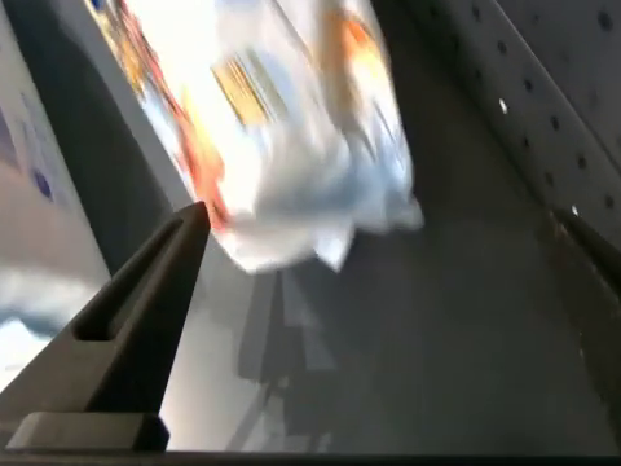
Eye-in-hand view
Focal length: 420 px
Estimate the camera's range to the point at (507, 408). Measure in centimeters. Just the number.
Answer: 20.1
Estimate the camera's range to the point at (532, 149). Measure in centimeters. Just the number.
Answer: 21.8
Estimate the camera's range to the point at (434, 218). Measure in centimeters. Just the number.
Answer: 21.7
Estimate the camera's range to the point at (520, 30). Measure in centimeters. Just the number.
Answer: 19.8
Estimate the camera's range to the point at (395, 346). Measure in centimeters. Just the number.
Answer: 19.9
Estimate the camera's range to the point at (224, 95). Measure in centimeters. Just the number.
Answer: 12.3
